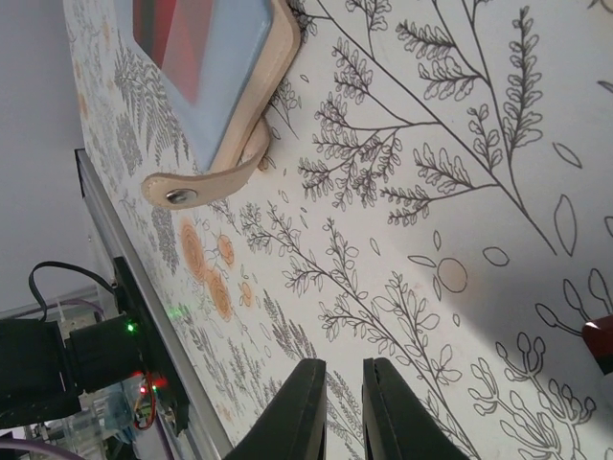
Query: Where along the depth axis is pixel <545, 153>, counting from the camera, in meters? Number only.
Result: 0.074
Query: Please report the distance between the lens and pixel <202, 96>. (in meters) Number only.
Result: 0.183
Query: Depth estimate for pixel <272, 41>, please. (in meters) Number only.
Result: 0.133
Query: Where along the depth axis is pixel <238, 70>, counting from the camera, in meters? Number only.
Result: 0.151
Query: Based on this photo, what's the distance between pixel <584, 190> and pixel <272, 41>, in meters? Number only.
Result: 0.103
